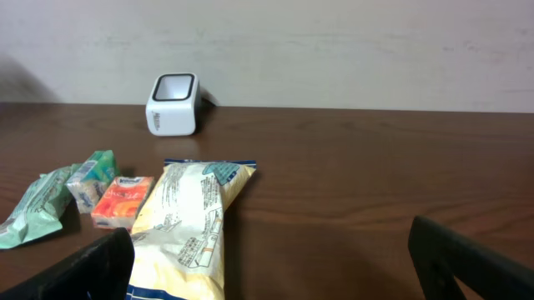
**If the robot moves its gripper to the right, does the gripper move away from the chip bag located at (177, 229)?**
Yes

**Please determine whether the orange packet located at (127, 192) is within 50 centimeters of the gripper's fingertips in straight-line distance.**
Yes

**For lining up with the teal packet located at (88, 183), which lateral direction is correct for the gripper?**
left

